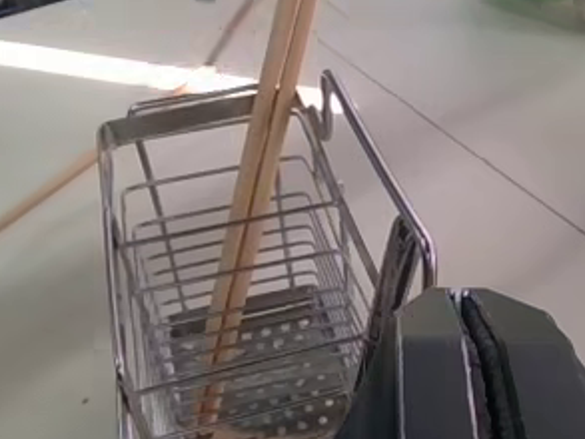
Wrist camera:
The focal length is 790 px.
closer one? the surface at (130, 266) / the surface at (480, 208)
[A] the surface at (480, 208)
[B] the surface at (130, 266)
[B]
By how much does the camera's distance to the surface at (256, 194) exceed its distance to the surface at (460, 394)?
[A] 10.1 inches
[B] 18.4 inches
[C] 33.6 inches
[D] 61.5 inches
[A]
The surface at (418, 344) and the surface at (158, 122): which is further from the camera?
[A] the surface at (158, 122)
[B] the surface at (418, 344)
[A]
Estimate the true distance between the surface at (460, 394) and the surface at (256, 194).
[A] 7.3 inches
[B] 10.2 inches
[B]
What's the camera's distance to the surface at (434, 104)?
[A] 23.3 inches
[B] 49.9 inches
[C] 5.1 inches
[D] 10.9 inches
[A]
